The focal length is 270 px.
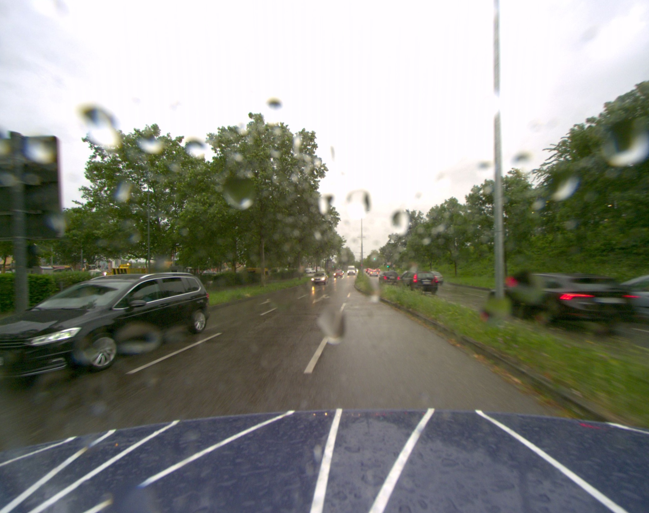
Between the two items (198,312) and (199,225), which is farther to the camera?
(199,225)

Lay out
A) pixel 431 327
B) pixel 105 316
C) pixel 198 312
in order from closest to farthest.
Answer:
pixel 105 316 < pixel 431 327 < pixel 198 312

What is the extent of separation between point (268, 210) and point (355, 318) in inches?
692

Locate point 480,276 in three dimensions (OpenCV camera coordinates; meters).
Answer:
(21.51, 2.82, 36.10)

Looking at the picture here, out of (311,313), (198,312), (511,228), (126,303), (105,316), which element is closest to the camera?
(105,316)

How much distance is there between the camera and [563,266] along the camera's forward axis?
21765 millimetres

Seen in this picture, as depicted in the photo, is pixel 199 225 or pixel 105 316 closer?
pixel 105 316

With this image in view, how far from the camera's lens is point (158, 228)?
28578 millimetres

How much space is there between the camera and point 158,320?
6.00 m

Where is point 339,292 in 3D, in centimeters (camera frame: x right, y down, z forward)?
(121, 276, 2078)

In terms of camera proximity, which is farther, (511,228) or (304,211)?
(511,228)

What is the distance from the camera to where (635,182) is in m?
11.1

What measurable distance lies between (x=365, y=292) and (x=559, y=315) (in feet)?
38.6

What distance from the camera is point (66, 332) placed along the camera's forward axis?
4456mm

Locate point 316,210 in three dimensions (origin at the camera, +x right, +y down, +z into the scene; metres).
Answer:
(-0.72, -4.66, 28.52)

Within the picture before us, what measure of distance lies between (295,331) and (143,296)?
3747 millimetres

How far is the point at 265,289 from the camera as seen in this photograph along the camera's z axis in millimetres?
22795

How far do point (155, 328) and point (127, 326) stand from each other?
74cm

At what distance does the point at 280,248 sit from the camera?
36.4m

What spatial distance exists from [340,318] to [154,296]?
5.50 m

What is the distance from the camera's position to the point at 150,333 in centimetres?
575

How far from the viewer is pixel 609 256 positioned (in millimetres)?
22176

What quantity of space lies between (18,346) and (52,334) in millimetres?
369
